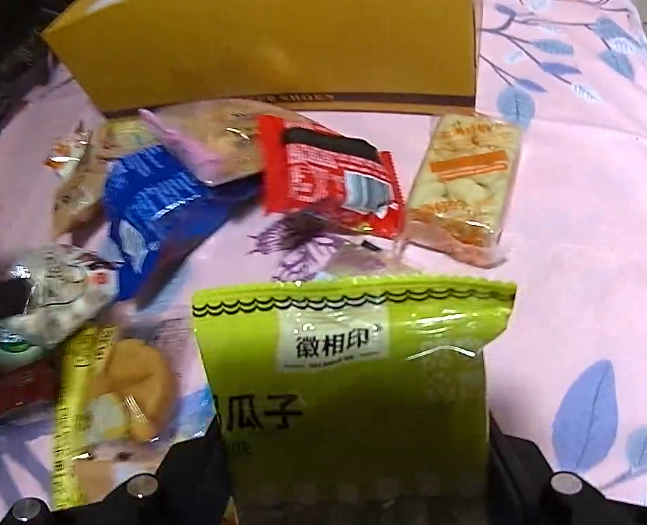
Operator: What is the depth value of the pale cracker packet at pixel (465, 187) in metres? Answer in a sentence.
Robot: The pale cracker packet at pixel (465, 187) appears at a camera distance of 0.193 metres.
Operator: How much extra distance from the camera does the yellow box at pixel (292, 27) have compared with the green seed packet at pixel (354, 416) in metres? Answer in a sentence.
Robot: Seen from the camera, the yellow box at pixel (292, 27) lies further off than the green seed packet at pixel (354, 416) by about 0.128 metres.
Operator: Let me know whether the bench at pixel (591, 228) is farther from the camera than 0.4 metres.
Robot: No.
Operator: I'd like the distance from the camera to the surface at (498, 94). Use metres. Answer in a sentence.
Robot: From where the picture was taken, the surface at (498, 94) is about 0.256 metres away.
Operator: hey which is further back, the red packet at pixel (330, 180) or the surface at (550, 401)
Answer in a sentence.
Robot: Seen from the camera, of the red packet at pixel (330, 180) and the surface at (550, 401) the further one is the red packet at pixel (330, 180).
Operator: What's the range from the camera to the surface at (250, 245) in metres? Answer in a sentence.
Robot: In camera coordinates, the surface at (250, 245) has a depth of 0.245 metres.
